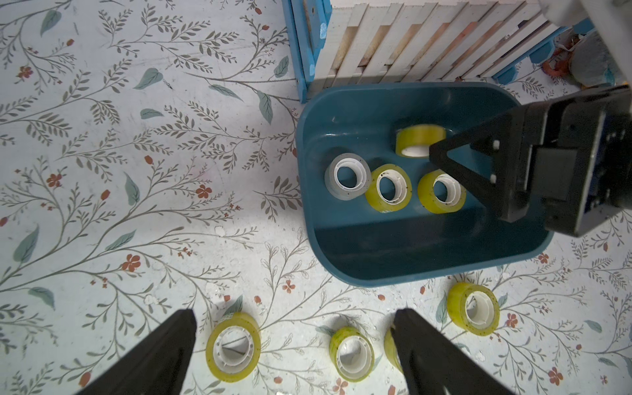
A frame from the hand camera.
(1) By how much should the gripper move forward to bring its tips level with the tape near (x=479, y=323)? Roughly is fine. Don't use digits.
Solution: Four inches
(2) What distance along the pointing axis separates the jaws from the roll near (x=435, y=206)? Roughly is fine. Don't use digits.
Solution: Six inches
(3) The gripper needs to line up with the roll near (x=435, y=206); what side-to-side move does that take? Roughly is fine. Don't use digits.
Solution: Six inches right
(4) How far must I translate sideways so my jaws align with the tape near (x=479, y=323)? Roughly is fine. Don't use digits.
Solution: Eight inches right
